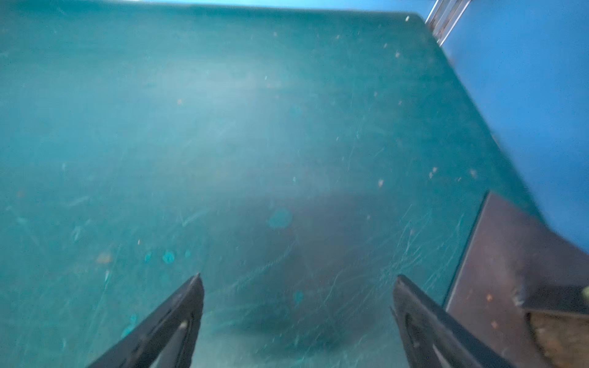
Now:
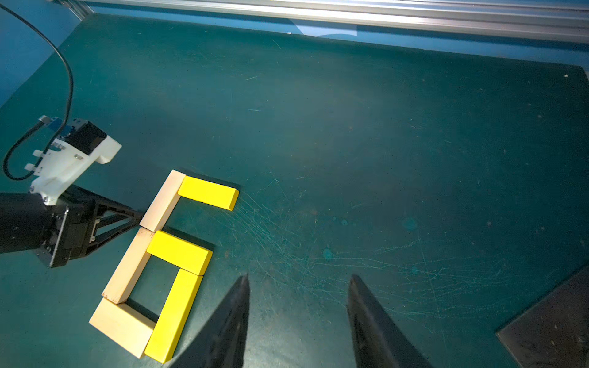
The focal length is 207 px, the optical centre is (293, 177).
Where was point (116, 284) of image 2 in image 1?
out of view
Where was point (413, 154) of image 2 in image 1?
[272, 118]
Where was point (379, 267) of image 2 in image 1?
[239, 319]
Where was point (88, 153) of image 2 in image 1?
moved
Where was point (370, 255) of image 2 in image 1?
[221, 301]
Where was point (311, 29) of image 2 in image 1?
out of view
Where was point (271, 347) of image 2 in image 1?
out of view
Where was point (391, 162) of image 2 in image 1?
[242, 135]
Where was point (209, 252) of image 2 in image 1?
out of view
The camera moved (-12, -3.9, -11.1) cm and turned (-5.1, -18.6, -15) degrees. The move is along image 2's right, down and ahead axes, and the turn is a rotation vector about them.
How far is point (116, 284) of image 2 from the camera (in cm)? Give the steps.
Match in image 1: out of view, so can't triangulate
Depth: about 28.8 cm
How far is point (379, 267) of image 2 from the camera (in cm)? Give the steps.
Match in image 1: (239, 319)
Lens distortion: small, but non-square pixels can throw off triangulation
Depth: about 26.4 cm
